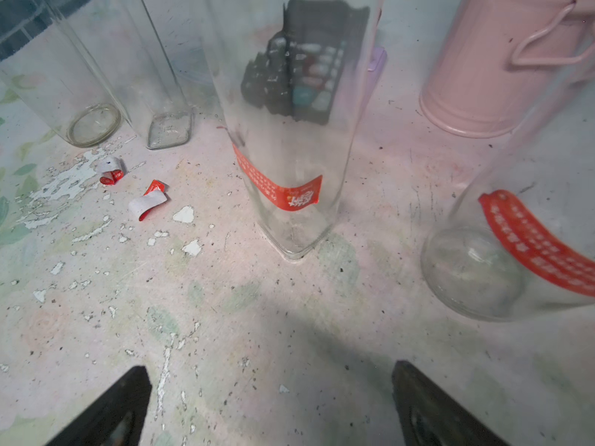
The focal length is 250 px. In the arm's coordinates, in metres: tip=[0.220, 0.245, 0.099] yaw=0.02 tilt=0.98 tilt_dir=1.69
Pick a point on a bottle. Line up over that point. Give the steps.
Bottle: at (519, 257)
Where the gripper would land: (284, 377)
Error right in the picture ≈ 0.124 m
Error up in the picture ≈ 0.049 m
Picture right, in the arm's axes = (cos(yaw), sin(yaw)) = (cos(0.02), sin(0.02)) = (1.000, 0.020)
Picture up, in the arm's axes = (-sin(yaw), cos(yaw)) = (-0.020, 1.000)
Move = error right × picture right + error up × picture up = 0.124 × (1.000, 0.020) + 0.049 × (-0.020, 1.000) = (0.123, 0.051) m
Target = tip + move = (0.220, 0.245) + (0.123, 0.051) = (0.343, 0.296) m
Distance to move = √(0.123² + 0.051²) = 0.133 m
Lined up to begin with (within 0.02 m)? 0.133 ≥ 0.02, so no
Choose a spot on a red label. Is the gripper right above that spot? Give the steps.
Red label: at (541, 253)
Where the gripper would land: (284, 377)
Error right in the picture ≈ 0.126 m
Error up in the picture ≈ 0.046 m
Picture right, in the arm's axes = (cos(yaw), sin(yaw)) = (cos(0.02), sin(0.02)) = (1.000, 0.020)
Picture up, in the arm's axes = (-sin(yaw), cos(yaw)) = (-0.020, 1.000)
Move = error right × picture right + error up × picture up = 0.126 × (1.000, 0.020) + 0.046 × (-0.020, 1.000) = (0.125, 0.049) m
Target = tip + move = (0.220, 0.245) + (0.125, 0.049) = (0.345, 0.294) m
Distance to move = √(0.125² + 0.049²) = 0.134 m
Lined up (within 0.02 m)? 0.134 ≥ 0.02, so no
